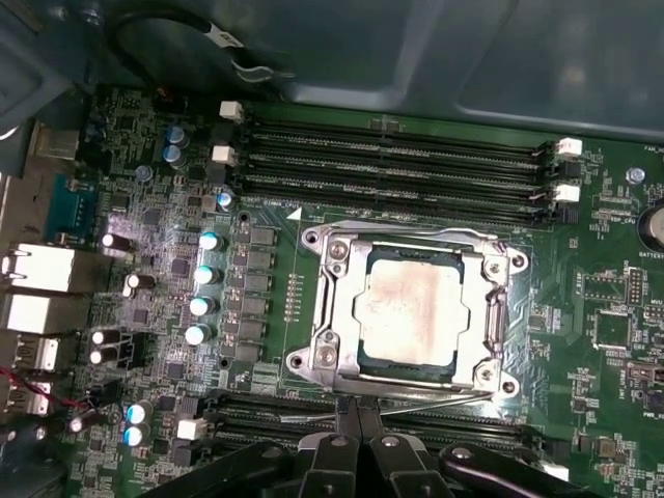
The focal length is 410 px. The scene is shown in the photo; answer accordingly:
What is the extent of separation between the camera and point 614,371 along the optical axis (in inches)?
7.25

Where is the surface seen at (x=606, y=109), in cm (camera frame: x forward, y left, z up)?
(17.4, -11.8, 6.2)

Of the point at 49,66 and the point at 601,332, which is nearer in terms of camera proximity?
the point at 49,66

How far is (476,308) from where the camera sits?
18.0 centimetres

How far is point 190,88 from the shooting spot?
196 millimetres

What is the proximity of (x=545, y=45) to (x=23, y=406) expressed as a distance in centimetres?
24.4

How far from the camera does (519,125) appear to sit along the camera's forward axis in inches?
7.58

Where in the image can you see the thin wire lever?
[436,404]

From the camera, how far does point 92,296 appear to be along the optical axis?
0.189 m

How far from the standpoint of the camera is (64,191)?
185 millimetres

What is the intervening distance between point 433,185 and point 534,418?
11.5 cm

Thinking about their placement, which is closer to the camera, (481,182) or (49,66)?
(49,66)

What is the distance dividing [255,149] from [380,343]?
0.104 m

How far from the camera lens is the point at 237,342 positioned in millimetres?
185

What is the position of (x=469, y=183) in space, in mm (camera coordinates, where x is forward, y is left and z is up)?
(192, -65, 33)

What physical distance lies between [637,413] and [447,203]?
0.415ft

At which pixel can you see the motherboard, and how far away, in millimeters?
(581, 310), 187 millimeters

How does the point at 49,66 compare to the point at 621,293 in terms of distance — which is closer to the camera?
the point at 49,66

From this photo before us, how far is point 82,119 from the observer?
0.193 m
